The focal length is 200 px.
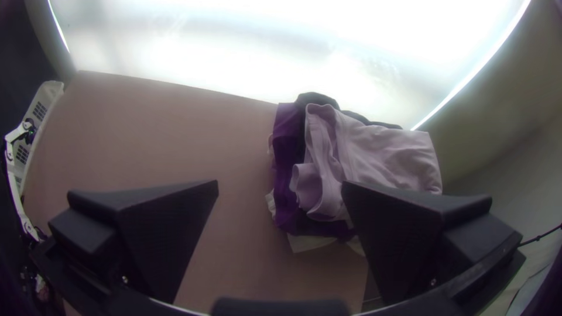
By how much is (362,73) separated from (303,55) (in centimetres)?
19.6

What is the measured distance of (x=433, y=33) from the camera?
1.280 feet

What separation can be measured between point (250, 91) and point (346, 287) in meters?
0.684

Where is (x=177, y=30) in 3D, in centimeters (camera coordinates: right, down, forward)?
(-33.4, -33.1, 51.8)

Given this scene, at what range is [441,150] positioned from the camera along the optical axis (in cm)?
62.2

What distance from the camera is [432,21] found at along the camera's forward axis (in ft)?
1.190

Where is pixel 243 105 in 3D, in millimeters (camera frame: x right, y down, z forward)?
(-106, -80, 553)

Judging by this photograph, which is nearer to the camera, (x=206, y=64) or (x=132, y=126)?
(x=132, y=126)

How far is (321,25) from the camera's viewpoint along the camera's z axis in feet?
1.550

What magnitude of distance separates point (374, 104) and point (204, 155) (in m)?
0.601

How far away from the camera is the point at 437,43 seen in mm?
411

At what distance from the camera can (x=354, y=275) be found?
1.250ft

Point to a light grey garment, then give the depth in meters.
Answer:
[386, 151], 0.339 meters

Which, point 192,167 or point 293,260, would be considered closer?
point 293,260

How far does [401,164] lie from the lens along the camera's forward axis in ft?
1.066

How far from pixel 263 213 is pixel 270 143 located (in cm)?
16.0

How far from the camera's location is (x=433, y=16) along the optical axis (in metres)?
0.349

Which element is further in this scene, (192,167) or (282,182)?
(192,167)
